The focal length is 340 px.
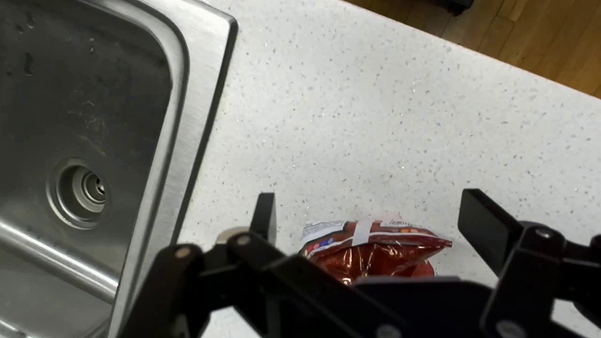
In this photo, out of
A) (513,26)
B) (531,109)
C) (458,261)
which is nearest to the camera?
(531,109)

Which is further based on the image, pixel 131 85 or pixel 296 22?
pixel 131 85

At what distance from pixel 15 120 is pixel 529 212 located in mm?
672

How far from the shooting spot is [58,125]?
0.507 meters

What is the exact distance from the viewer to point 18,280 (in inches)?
20.01

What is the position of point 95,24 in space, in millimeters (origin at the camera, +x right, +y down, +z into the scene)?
(-277, -187, 456)

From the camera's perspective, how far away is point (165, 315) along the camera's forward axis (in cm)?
8.1

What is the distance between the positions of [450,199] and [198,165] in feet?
0.756

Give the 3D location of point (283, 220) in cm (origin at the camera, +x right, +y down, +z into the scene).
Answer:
(-1.9, 5.3, 32.5)

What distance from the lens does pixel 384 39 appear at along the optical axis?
271 millimetres

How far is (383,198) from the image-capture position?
0.986 feet

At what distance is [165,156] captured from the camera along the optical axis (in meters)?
0.335

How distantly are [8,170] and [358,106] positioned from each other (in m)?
0.577

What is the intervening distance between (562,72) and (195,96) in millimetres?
1115

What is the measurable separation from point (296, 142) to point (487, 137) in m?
0.156

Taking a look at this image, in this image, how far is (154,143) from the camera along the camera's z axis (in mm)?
479

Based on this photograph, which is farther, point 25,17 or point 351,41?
point 25,17

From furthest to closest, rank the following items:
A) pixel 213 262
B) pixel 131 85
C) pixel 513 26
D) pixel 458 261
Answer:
pixel 513 26 > pixel 131 85 > pixel 458 261 > pixel 213 262

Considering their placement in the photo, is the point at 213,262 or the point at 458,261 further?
the point at 458,261

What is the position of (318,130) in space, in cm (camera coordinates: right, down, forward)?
(1.3, -3.0, 29.8)

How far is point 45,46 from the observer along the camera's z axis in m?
0.479

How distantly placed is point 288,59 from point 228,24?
0.059 metres

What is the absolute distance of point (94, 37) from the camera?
0.461 m
